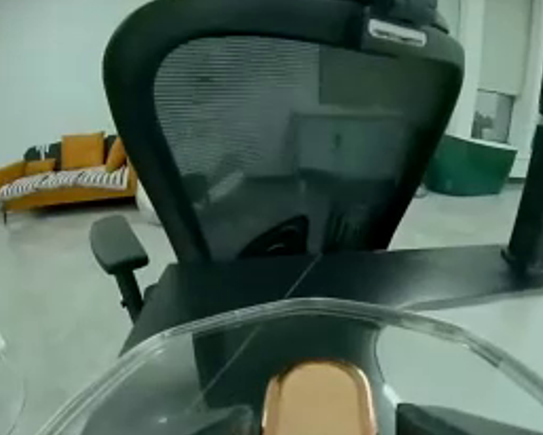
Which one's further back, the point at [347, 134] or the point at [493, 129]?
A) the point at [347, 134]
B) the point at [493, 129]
B)
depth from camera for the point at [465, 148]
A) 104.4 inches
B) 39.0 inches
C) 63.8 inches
A)
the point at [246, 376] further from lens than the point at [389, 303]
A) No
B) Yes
A)
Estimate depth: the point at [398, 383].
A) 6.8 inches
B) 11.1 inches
A)
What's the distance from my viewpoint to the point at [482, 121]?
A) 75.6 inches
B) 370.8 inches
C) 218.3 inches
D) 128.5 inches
D)
